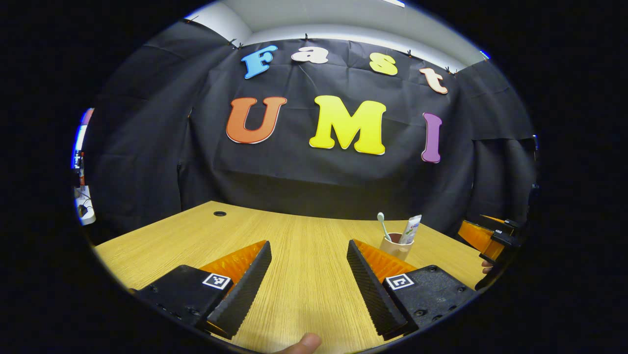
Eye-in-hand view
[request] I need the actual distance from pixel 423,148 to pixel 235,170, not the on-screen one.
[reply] around 32.8 inches
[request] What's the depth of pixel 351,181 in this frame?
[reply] around 23.7 inches
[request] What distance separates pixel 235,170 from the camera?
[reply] around 24.8 inches
